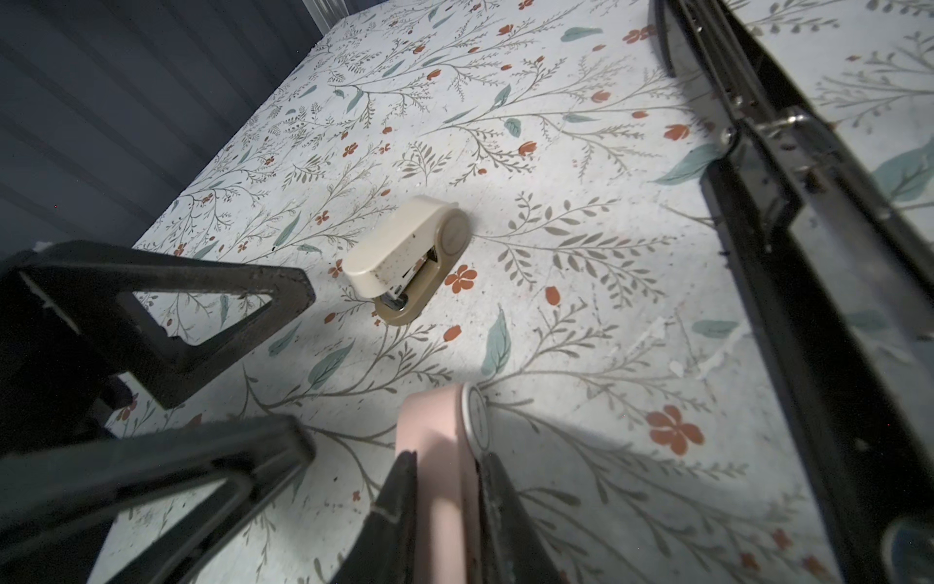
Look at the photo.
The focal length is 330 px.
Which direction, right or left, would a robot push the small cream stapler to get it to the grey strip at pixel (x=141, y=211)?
left
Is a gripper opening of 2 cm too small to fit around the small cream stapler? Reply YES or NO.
YES
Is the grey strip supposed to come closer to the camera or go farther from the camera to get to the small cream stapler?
closer
